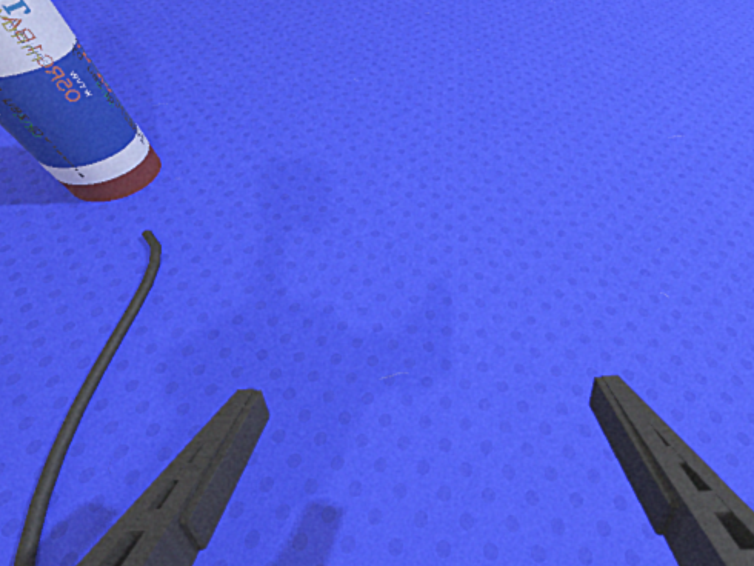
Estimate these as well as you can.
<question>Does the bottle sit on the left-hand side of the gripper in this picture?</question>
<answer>yep</answer>
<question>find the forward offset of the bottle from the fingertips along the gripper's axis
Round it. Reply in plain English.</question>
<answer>13 cm forward.</answer>
